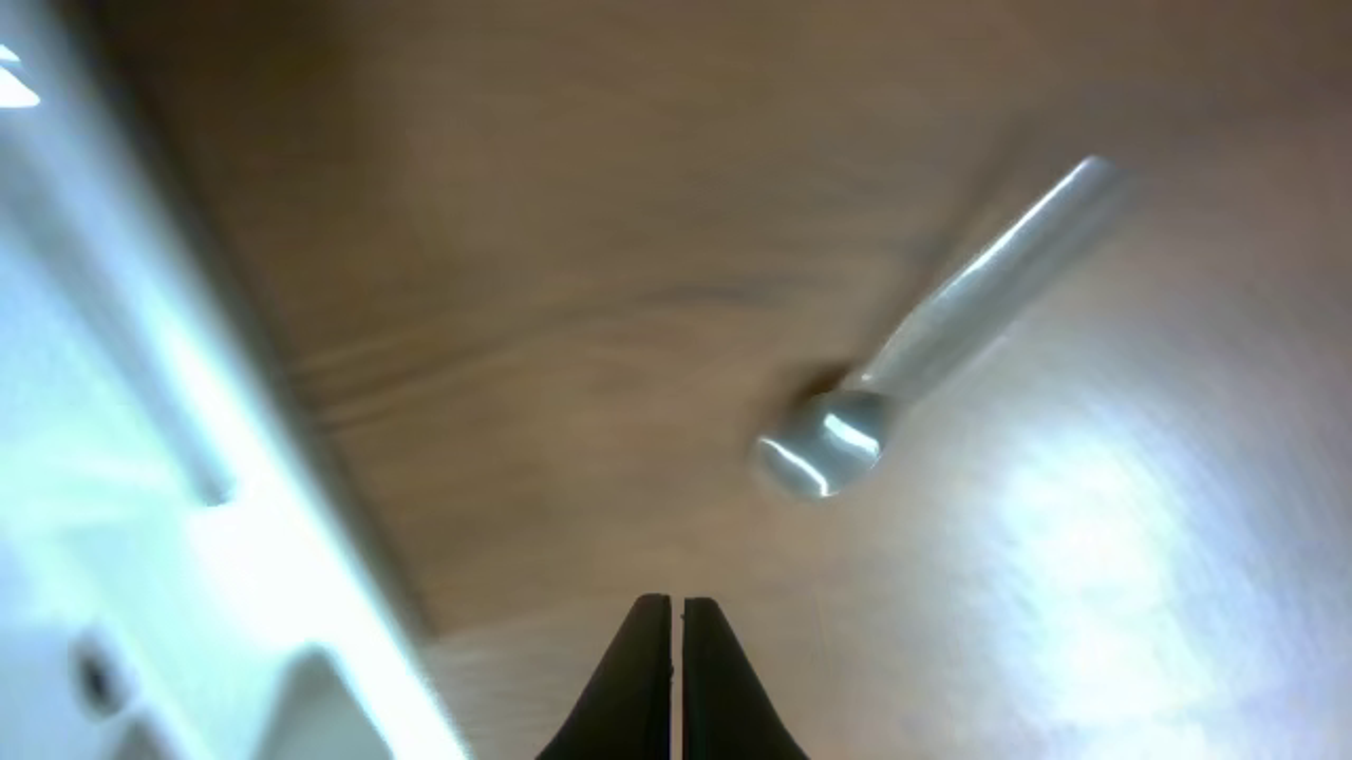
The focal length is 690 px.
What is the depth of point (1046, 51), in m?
0.193
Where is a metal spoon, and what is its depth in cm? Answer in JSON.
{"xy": [824, 444], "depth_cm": 23.2}
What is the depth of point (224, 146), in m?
0.220
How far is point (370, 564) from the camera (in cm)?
26.0
